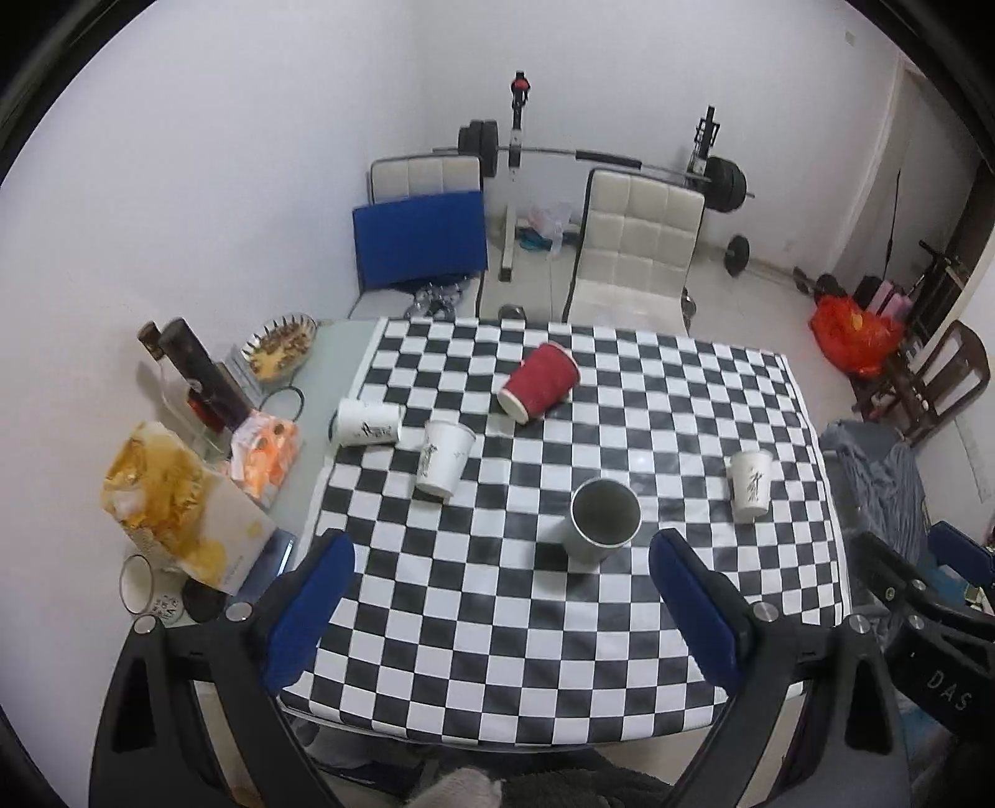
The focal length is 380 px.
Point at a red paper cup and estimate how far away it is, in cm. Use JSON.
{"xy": [544, 380], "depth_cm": 55.8}
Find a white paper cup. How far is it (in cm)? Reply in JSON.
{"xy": [447, 447], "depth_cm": 49.9}
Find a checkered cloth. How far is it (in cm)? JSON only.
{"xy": [467, 632], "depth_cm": 42.3}
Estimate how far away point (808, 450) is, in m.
0.562
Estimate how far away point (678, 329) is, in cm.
116.0
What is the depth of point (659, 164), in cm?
176.6
